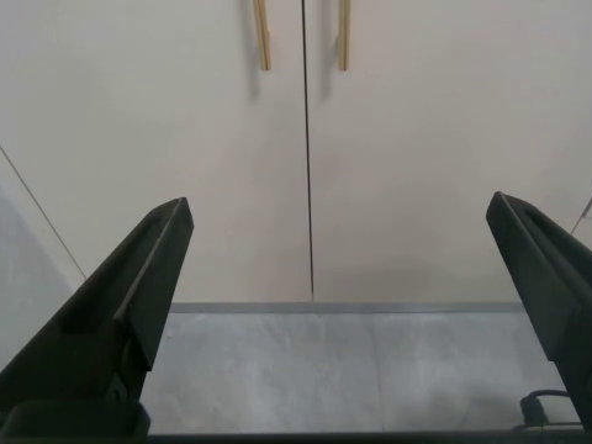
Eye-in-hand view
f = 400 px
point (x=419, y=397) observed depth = 670 mm.
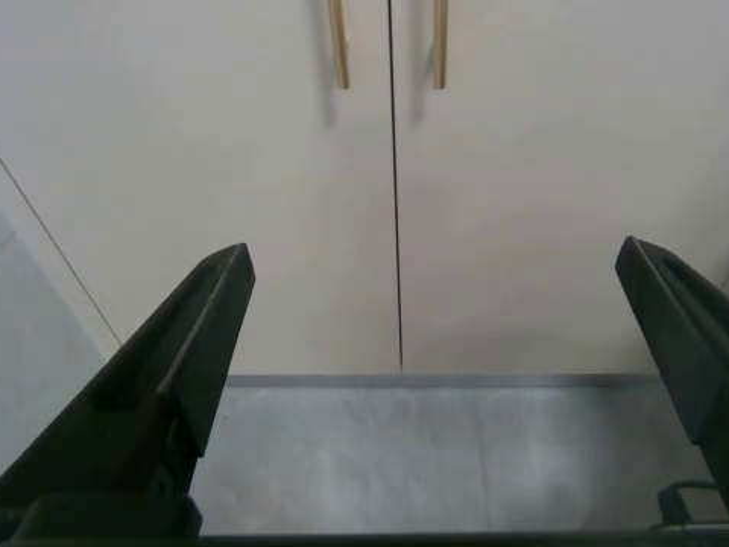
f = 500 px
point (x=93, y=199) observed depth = 507 mm.
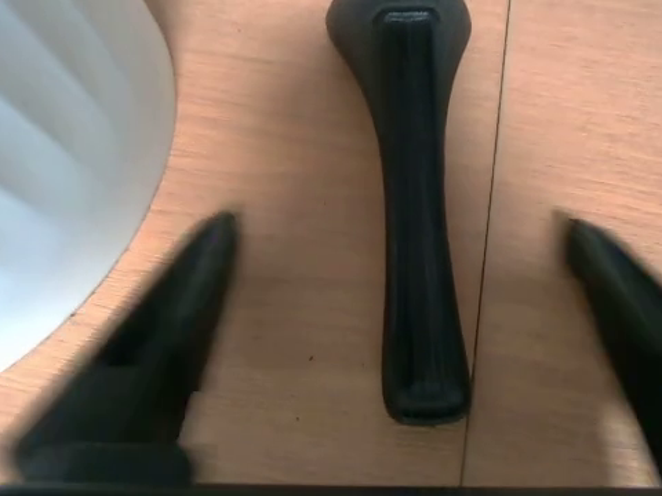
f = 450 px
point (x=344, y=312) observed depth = 122 mm.
